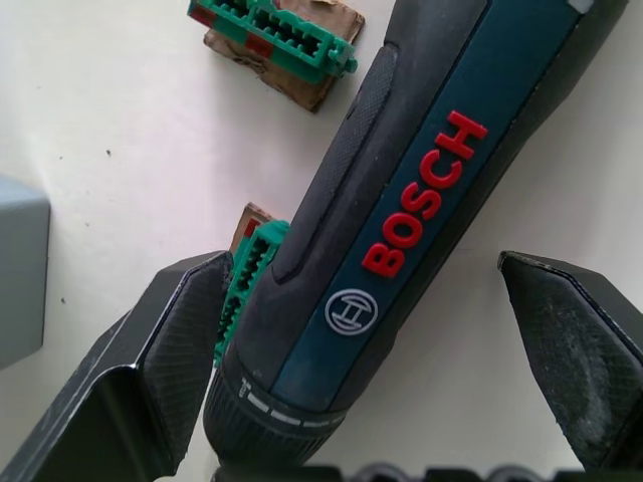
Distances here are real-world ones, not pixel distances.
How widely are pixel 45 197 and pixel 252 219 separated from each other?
8.7 centimetres

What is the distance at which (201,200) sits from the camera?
0.406 feet

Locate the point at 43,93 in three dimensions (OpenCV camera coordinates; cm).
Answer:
(-9.3, -4.8, 12.9)

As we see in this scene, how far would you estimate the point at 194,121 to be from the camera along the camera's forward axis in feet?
0.385

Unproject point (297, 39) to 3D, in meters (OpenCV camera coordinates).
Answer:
(-0.006, -0.049, 0.096)

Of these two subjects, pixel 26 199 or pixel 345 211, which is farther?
pixel 26 199

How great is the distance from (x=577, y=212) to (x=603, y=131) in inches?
0.75

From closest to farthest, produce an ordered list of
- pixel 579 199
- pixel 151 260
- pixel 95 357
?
pixel 95 357 → pixel 579 199 → pixel 151 260

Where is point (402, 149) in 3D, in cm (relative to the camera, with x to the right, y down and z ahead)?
(1.5, -1.7, 7.3)

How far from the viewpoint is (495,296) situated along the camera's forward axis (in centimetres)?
10.1

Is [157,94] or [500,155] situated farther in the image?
[157,94]

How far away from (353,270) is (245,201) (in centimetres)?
5.4

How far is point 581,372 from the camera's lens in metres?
0.071

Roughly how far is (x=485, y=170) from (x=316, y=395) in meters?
0.060

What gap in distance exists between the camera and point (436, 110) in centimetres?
7.2

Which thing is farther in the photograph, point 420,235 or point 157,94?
point 157,94

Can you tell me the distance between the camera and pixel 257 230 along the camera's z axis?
0.338 feet

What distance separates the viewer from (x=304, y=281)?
0.082 meters

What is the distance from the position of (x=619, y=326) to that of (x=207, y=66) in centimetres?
11.5

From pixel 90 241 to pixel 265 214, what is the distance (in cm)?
7.3

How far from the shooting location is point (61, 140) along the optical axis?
0.133 meters

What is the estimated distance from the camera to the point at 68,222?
5.62 inches

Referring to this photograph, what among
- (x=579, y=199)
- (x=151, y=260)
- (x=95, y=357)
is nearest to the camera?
(x=95, y=357)
